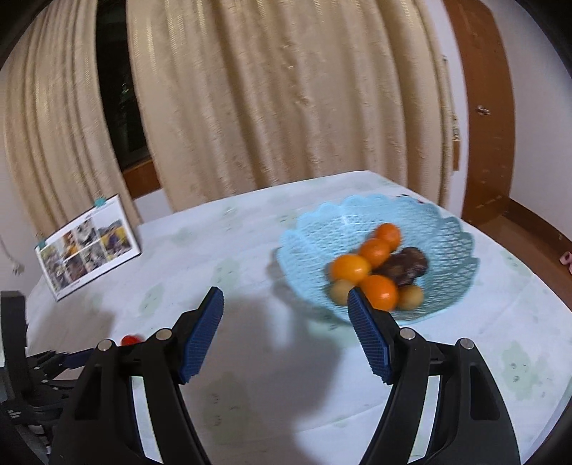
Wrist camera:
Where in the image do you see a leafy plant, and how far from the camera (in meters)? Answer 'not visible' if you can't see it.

not visible

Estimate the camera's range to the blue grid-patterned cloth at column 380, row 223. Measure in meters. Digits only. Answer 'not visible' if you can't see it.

not visible

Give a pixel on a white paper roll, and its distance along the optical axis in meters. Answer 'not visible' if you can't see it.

not visible

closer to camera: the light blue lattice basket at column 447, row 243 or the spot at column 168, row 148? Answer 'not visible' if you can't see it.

light blue lattice basket at column 447, row 243

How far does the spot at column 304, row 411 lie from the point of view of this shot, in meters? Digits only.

0.129

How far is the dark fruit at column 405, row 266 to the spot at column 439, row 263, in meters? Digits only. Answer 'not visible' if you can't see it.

0.058

